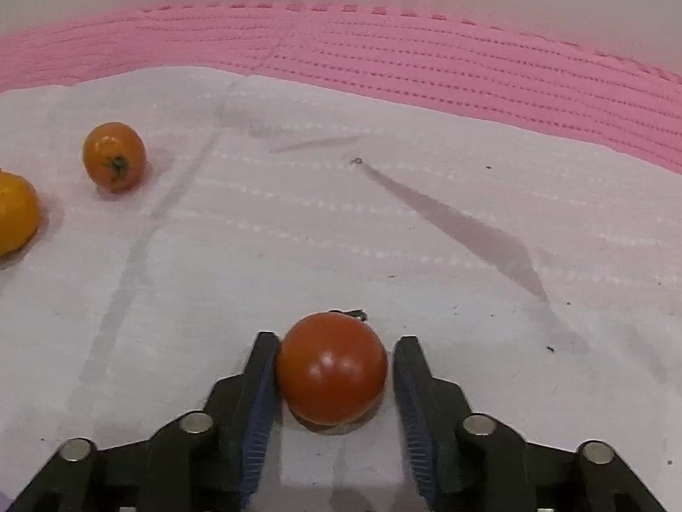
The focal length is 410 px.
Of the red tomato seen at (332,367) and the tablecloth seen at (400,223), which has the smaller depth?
red tomato
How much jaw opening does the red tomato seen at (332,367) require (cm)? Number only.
2.9
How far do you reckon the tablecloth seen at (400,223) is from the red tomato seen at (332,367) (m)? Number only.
0.071
